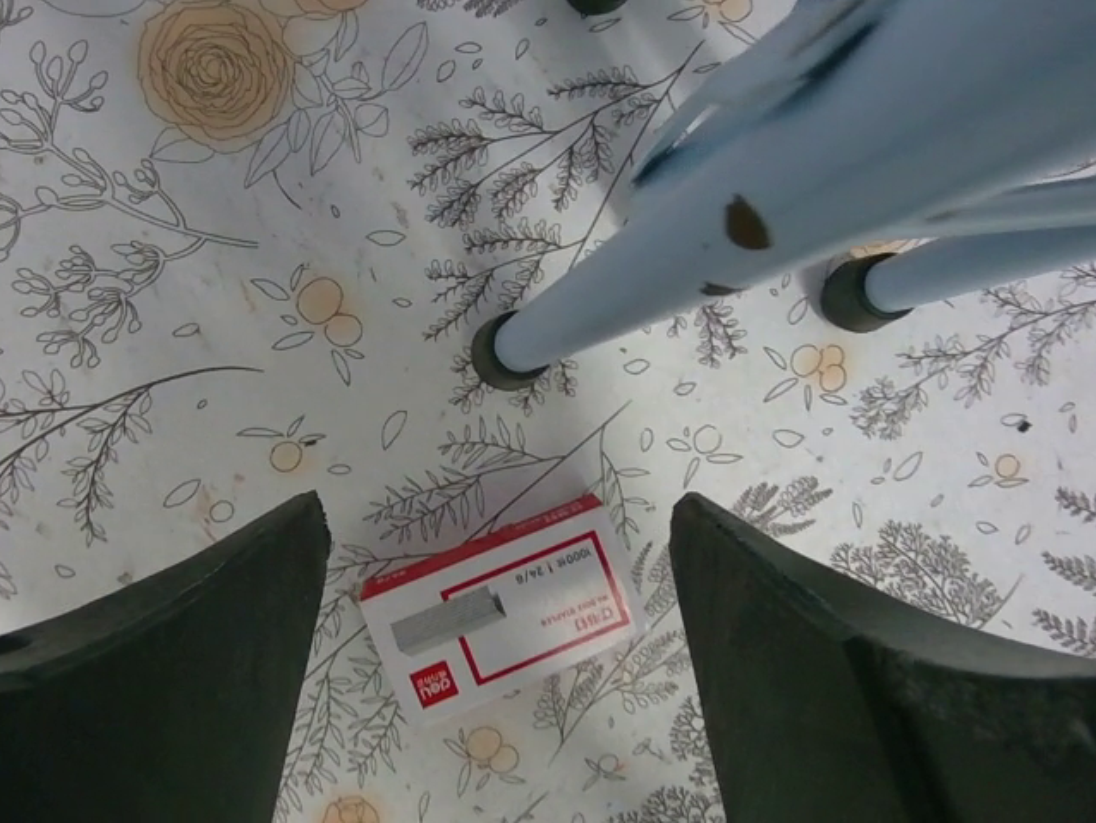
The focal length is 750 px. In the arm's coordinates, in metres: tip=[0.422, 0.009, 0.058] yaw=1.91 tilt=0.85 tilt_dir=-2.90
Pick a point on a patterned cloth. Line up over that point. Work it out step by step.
Patterned cloth: at (162, 222)
Spot straight below the gripper: (477, 479)
Offset right in the image: about -0.082 m
Offset up in the image: about 0.068 m
Image right, in the arm's axes = (cos(yaw), sin(yaw)) = (cos(1.91), sin(1.91)) = (-0.333, 0.943)
Image up, in the arm's axes = (-sin(yaw), cos(yaw)) = (-0.943, -0.333)
Move = offset right * image right + offset up * image up = -0.082 * (-0.333, 0.943) + 0.068 * (-0.943, -0.333) = (-0.037, -0.100) m
New position = tip + move = (0.422, 0.009) + (-0.037, -0.100) = (0.385, -0.091) m
Distance to move = sqrt((-0.037)^2 + (-0.100)^2) = 0.107 m
Already lined up (within 0.02 m)? 0.107 >= 0.02, so no
